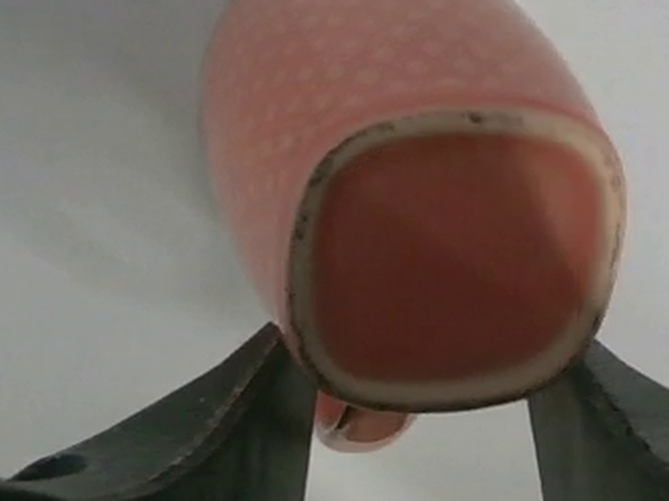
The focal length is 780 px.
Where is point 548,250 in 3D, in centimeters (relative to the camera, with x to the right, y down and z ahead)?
(2.8, 0.0, 9.9)

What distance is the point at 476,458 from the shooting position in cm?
22.3

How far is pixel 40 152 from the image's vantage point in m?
0.172

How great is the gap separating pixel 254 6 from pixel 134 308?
8.0cm

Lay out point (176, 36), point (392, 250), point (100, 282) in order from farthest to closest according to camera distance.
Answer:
point (100, 282) > point (176, 36) > point (392, 250)

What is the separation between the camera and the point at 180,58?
0.543 ft

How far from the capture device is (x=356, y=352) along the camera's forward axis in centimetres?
10.1

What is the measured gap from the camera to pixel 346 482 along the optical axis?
0.221 m

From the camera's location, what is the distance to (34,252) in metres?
0.181

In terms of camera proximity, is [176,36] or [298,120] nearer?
[298,120]

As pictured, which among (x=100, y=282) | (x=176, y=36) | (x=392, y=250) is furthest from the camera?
(x=100, y=282)

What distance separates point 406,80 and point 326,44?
21 mm

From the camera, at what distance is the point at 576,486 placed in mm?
98

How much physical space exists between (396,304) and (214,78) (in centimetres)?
7.3

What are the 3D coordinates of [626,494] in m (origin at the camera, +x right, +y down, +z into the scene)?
(0.029, 0.024, 0.075)

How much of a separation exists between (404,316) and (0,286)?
0.388 ft

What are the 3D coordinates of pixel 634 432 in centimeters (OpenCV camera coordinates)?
(3.2, 2.0, 8.2)

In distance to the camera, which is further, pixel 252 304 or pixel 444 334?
pixel 252 304

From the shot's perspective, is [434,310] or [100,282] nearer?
[434,310]

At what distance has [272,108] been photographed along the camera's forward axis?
4.56 inches

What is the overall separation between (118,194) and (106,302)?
27 millimetres

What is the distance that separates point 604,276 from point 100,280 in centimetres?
12.1

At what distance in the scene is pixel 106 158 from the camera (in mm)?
174
